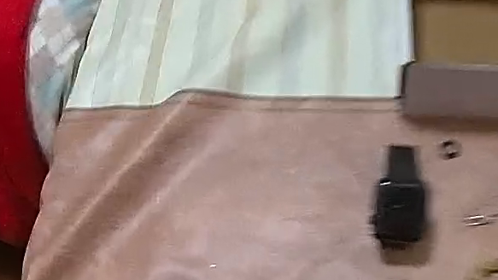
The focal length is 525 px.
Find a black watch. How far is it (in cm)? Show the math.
Pixel: (399, 202)
Edge pixels: (374, 197), (428, 197)
Span in the image = 428 - 374 = 54 px
Physical span: about 3.3 cm
Distance from the camera = focal length * physical span / span in the image = 525 * 3.3 / 54 = 32.1 cm
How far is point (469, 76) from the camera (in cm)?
31.7
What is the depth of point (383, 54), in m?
0.407
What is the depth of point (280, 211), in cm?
36.5
